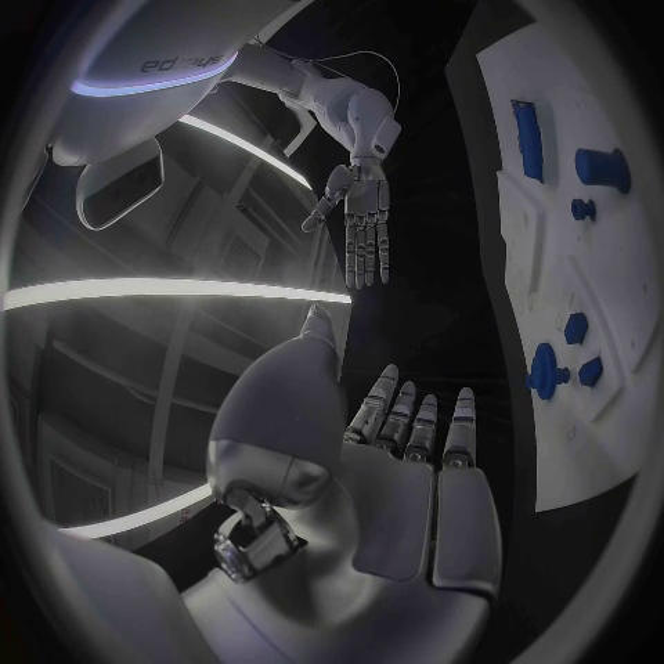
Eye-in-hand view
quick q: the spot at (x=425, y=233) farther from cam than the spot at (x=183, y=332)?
no
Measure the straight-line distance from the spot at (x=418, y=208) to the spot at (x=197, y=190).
2.83 m
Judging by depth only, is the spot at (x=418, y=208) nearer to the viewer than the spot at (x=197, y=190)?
yes
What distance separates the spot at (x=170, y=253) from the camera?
1.84 m
